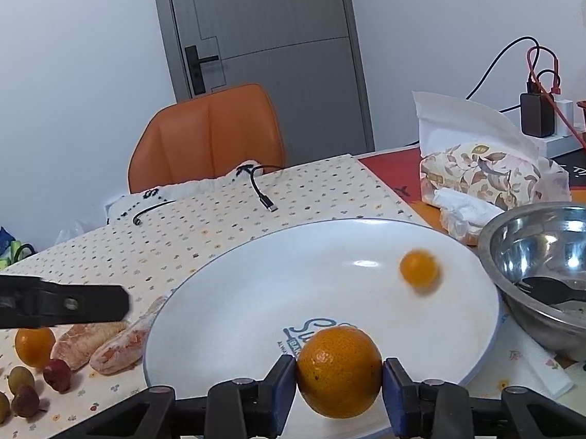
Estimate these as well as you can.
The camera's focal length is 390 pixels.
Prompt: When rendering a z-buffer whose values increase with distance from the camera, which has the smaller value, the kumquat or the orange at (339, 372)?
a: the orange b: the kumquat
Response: a

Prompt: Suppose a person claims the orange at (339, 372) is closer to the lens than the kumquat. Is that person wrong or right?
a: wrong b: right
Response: b

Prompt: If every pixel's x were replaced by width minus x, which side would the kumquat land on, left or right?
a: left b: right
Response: a

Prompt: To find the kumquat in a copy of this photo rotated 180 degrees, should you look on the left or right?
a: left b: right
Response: a

